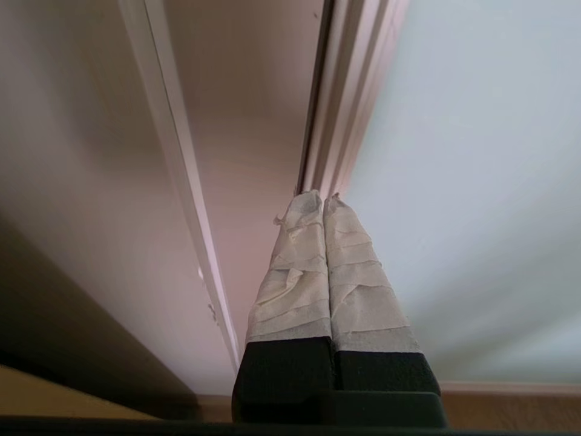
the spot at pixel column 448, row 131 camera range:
20.7 centimetres
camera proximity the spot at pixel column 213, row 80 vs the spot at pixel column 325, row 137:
The spot at pixel column 213, row 80
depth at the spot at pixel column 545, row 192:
25.2 centimetres
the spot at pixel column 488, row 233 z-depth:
29.4 centimetres
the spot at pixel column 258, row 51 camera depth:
16.6 centimetres
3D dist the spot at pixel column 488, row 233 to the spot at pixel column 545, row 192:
5.3 centimetres
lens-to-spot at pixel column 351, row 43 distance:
16.2 centimetres
